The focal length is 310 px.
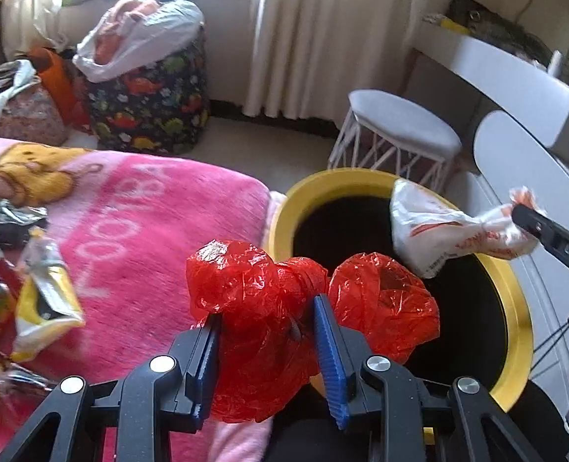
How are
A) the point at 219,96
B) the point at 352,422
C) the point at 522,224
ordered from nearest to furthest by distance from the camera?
the point at 352,422 → the point at 522,224 → the point at 219,96

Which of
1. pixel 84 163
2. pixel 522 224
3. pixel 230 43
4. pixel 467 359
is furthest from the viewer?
pixel 230 43

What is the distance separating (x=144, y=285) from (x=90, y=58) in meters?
1.03

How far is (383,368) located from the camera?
73 mm

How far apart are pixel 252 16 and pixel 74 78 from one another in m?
0.96

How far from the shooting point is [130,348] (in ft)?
0.56

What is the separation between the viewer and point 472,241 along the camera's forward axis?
0.22 metres

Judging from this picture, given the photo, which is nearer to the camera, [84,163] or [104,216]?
[104,216]

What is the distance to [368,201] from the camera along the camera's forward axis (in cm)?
31.9

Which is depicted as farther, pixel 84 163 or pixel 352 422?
pixel 84 163

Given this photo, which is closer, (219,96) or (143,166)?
(143,166)

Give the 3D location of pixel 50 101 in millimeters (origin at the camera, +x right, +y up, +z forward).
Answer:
(-1063, 609, 1000)

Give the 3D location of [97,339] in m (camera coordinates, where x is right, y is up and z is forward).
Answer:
(-0.124, -0.072, 0.166)

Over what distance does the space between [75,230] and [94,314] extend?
3.72 inches

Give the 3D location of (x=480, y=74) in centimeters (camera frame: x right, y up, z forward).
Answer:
(55.9, 43.9, 64.6)

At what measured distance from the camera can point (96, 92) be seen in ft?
2.92

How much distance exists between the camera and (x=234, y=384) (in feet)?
0.32

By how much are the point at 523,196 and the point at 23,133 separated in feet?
4.83

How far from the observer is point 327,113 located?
1335 mm

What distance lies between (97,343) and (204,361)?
0.456 feet

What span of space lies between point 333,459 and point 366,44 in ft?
4.23

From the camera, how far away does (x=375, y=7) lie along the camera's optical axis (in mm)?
907

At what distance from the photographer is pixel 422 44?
1.00 meters
